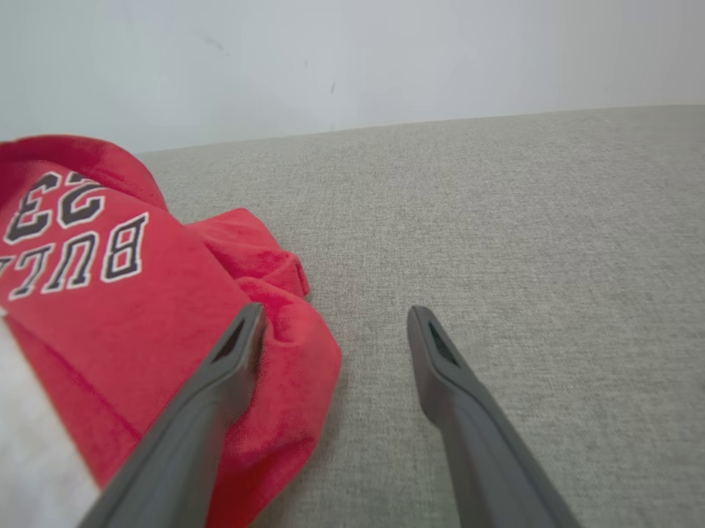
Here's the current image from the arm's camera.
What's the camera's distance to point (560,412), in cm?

11.3 cm.

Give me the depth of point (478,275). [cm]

15.7 cm.

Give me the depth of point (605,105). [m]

0.495 m.

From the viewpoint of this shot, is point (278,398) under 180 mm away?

Yes.

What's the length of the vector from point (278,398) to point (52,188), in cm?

10.7 cm.

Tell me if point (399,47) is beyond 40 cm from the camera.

Yes.

